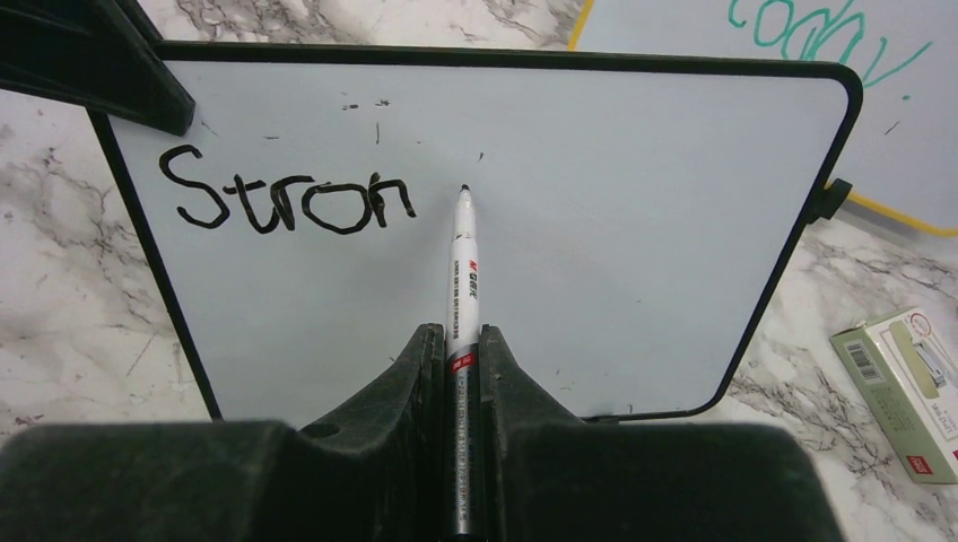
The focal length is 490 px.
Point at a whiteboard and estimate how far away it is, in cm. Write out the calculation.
Location: (639, 189)
Edge pixels: (138, 232), (792, 248)
Apparent size = sqrt((792 - 138)^2 + (248 - 232)^2) = 654 px
Actual size ≈ 30.4 cm
Depth = focal length * actual size / apparent size = 490 * 30.4 / 654 = 22.8 cm
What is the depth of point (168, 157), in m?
0.188
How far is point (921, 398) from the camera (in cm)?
33.1
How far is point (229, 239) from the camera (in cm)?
21.0
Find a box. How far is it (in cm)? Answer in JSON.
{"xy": [896, 356], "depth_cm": 33.8}
